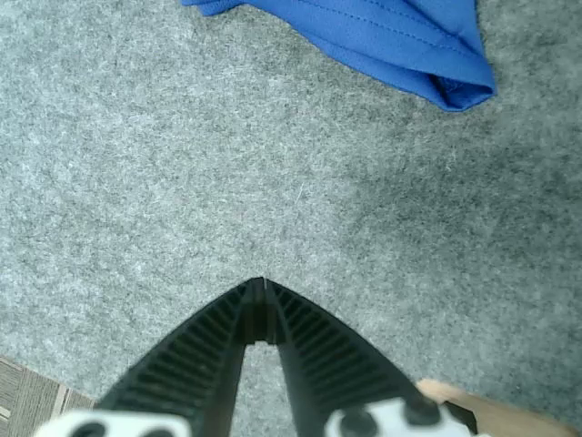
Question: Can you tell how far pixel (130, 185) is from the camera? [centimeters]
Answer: Depth: 20.9 cm.

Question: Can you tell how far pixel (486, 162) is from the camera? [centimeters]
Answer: Depth: 17.6 cm.

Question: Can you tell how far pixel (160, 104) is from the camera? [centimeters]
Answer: Depth: 20.0 cm.

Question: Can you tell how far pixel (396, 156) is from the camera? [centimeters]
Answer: Depth: 18.2 cm.

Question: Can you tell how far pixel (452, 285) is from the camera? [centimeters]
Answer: Depth: 18.5 cm.

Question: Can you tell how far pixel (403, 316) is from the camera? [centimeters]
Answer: Depth: 19.0 cm.

